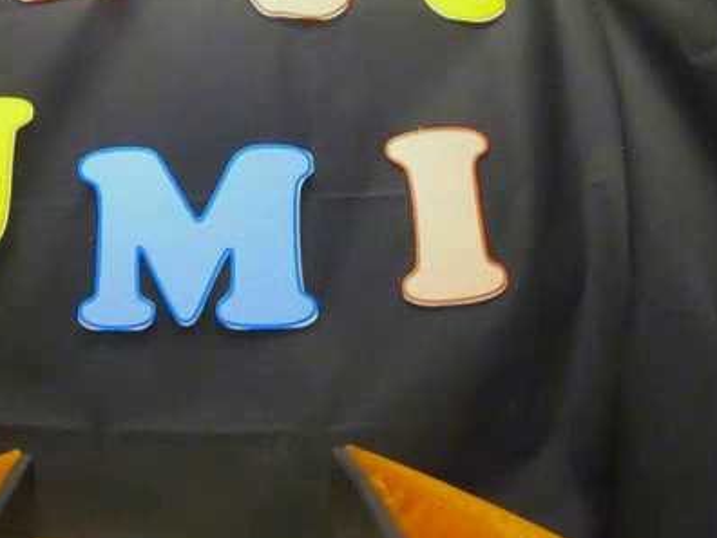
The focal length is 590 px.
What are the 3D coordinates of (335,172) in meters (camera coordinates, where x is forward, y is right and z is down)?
(0.833, -0.029, -0.154)

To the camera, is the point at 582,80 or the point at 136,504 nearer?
the point at 136,504

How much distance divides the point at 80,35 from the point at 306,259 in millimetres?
526

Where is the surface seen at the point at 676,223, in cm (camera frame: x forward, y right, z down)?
(74.7, 45.6, -5.9)

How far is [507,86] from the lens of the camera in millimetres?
899

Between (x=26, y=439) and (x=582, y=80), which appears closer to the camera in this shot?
(x=26, y=439)

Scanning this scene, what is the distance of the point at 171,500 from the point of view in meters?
0.756

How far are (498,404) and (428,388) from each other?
12.0cm

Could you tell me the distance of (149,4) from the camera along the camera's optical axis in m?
0.797

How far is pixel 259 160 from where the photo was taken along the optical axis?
81.1 centimetres

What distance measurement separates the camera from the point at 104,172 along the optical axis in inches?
30.05

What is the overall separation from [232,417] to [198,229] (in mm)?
302

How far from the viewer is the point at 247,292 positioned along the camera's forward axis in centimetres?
79.3

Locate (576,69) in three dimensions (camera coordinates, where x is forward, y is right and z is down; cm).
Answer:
(89.2, 38.5, -35.5)

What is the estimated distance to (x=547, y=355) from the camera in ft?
2.847

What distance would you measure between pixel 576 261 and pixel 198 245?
22.21 inches

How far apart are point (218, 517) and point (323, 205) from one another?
20.83 inches

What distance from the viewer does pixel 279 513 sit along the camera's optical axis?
78.5cm

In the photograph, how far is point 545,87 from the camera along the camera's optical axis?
0.905 m

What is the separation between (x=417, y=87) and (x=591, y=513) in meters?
0.780

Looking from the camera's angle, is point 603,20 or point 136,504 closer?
point 136,504
